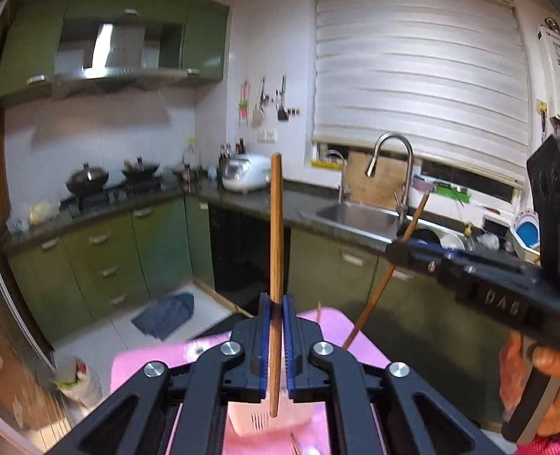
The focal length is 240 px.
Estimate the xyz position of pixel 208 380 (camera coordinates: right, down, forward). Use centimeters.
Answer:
(-2.1, 4.6, 6.1)

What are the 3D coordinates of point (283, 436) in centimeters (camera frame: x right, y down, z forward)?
(0.8, 34.7, 29.7)

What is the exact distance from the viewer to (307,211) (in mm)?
1167

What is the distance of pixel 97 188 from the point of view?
48.14 inches

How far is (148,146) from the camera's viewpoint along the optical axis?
5.771 feet

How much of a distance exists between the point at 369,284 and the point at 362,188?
636 millimetres

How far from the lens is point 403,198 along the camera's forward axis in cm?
110.8

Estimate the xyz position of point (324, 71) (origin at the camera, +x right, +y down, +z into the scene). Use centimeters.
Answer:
(29.8, -104.2, 136.8)

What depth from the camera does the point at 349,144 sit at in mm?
1411

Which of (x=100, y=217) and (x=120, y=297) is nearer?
(x=100, y=217)

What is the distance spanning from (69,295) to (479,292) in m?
1.69

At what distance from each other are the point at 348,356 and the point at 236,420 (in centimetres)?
29.9

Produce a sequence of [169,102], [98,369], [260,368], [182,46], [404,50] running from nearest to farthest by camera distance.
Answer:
[260,368] → [98,369] → [404,50] → [182,46] → [169,102]

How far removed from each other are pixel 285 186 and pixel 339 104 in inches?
26.06

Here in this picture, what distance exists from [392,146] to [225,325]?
1.52 metres

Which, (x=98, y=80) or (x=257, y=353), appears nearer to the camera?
(x=257, y=353)

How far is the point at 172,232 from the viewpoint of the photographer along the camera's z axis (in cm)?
157.5

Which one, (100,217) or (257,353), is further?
(100,217)

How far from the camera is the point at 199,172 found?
194.6 cm

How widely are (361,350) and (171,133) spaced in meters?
2.13

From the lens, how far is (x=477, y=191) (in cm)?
101.3

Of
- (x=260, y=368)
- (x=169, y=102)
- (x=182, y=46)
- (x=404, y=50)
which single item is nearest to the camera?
(x=260, y=368)

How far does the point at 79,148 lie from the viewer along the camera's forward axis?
127.0 cm
